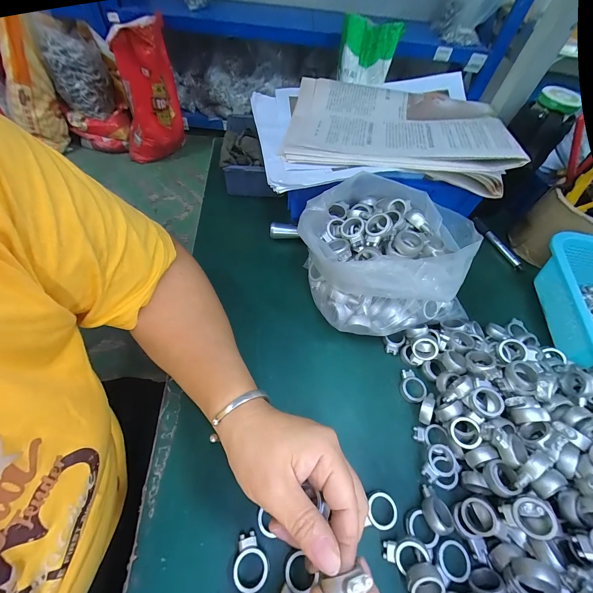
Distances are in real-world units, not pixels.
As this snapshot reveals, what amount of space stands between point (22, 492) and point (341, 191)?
1.144 feet

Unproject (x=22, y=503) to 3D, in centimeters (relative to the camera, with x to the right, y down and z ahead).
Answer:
(-16.3, 12.3, 16.8)

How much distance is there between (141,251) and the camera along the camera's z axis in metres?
0.235

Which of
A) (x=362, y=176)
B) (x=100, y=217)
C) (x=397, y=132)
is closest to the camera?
(x=100, y=217)

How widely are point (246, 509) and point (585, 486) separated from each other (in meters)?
0.267

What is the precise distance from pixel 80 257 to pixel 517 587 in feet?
1.243

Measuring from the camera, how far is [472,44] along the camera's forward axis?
47.39 inches

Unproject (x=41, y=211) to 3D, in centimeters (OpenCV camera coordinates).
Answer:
(-14.4, -4.8, 16.0)

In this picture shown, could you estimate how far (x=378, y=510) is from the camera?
242 millimetres

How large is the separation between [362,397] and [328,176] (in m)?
0.251

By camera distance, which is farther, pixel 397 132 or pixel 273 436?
pixel 397 132

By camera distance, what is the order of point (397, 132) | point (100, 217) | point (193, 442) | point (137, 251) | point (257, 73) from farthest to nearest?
point (257, 73) → point (397, 132) → point (193, 442) → point (137, 251) → point (100, 217)

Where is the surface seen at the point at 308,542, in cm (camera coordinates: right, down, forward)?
(0.7, 14.2, 16.2)

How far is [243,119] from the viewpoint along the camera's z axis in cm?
50.9

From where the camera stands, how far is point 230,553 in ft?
0.722

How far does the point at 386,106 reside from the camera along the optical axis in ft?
1.296

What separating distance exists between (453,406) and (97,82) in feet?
9.642

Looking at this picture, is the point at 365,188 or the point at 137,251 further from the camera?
the point at 365,188

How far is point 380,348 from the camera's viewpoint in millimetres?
328

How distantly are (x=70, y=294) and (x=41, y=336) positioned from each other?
0.031 meters

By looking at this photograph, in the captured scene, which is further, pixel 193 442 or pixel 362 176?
pixel 362 176

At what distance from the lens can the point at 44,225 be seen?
162 millimetres

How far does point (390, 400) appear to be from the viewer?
0.301m
